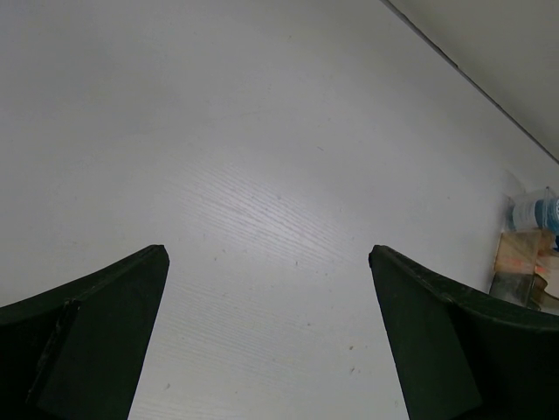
between the surface at [94, 384] and the surface at [171, 180] which is further from camera
Answer: surface at [171, 180]
How far is the surface at [188, 88] from the surface at [72, 140], in millimetres? Number only.
Answer: 124
Is the surface at [456, 381] nearer to the point the photo was taken from than the surface at [188, 88]? (Y/N)
Answer: Y
Find the distance between the surface at [137, 54] and the camera. In millimetres, please. Number only.
Answer: 341
Tell me the distance from the camera to the surface at [72, 140]. In millimetres, please. Number only.
Answer: 307
If I'm looking through this camera, how far away is the surface at [151, 225], in millimetres? Number only.
Answer: 331
